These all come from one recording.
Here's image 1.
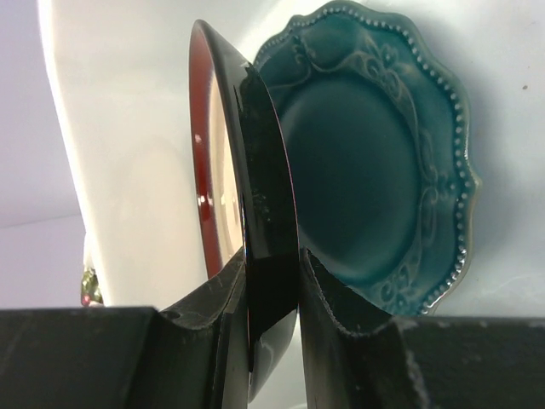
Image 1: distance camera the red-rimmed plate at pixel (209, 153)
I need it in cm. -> approximately 24.5 cm
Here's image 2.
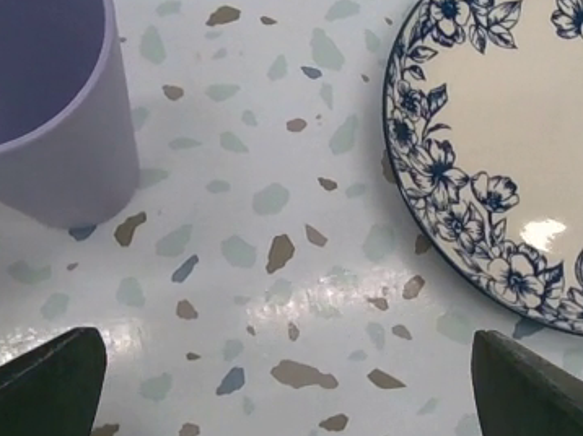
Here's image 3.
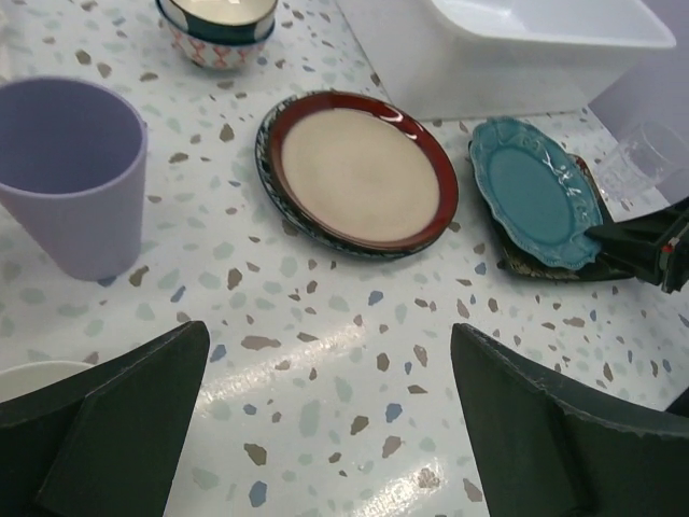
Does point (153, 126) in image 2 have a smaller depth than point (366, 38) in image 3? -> yes
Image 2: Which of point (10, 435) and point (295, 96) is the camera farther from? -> point (295, 96)
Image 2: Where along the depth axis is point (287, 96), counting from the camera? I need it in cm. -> approximately 33.5 cm
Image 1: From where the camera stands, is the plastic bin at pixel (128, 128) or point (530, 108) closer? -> point (530, 108)
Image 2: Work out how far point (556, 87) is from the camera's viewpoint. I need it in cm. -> approximately 33.9 cm
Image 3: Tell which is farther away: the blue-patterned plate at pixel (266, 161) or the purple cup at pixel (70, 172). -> the blue-patterned plate
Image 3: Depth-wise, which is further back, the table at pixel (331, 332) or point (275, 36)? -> point (275, 36)
